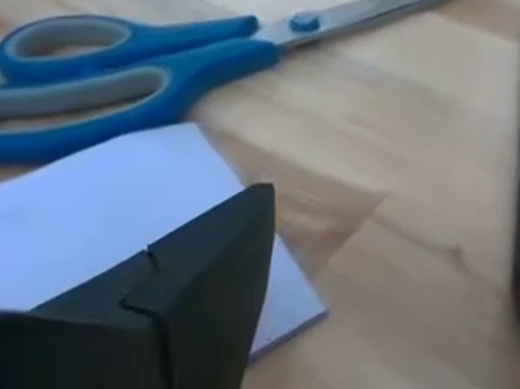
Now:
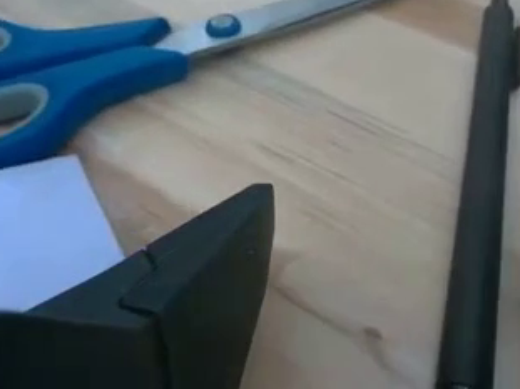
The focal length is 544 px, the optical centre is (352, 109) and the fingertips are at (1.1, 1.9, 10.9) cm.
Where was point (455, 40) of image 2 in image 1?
[502, 33]
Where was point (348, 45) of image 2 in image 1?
[411, 38]
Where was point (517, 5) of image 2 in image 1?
out of view
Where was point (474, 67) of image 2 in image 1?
out of view
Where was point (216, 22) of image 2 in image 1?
[298, 19]
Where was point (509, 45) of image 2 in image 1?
out of view
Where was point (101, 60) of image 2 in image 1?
[208, 49]
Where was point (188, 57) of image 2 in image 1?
[278, 47]
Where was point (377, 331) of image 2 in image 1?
[460, 250]
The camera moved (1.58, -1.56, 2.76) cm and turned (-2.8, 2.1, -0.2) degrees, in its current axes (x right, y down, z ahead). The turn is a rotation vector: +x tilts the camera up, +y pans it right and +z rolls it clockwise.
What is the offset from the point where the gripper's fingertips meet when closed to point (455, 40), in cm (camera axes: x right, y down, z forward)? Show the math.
Same point in image 1: (502, 33)
Lens distortion: small
Without the rotation = (502, 33) rotated by (2.8, -2.1, 0.2) degrees = (482, 7)
Shift in y = 7 - 40 = -33 px
Pixels from centre = 7 - 109 = -102 px
Depth = (focal length × move down - pixels from centre × move ahead) / shift = (544 × (-1.56) - (-102) × 2.76) / (-33) = (-848.64 - (-281.52)) / (-33) = -567.12 / (-33) = 17.2 cm
Right of the camera = (x - centre x) × depth / focal length = (455 - 352) × 17.2 / 544 = 3.3 cm
Down from the camera = (y - centre y) × depth / focal length = (40 - 109) × 17.2 / 544 = -2.2 cm
Offset = (right, down, depth) - fingertips = (3.3, -2.2, 17.2) - (1.1, 1.9, 10.9) = (2.2, -4.1, 6.3) cm
Between the fingers? no
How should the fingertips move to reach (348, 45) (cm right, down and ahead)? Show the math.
Same point in image 1: (411, 38)
Lens distortion: small
Without the rotation = (411, 38) rotated by (2.8, -2.1, 0.2) degrees = (392, 11)
Shift in x = 392 - 348 = 44 px
Pixels from centre = 392 - 352 = 40 px
Depth = (focal length × move right - pixels from centre × move ahead) / shift = (544 × 1.58 - 40 × 2.76) / 44 = (859.52 - 110.4) / 44 = 749.12 / 44 = 17.0 cm
Right of the camera = (x - centre x) × depth / focal length = (348 - 352) × 17.0 / 544 = -0.1 cm
Down from the camera = (y - centre y) × depth / focal length = (45 - 109) × 17.0 / 544 = -2.0 cm
Offset = (right, down, depth) - fingertips = (-0.1, -2.0, 17.0) - (1.1, 1.9, 10.9) = (-1.2, -3.9, 6.1) cm
Between the fingers? no
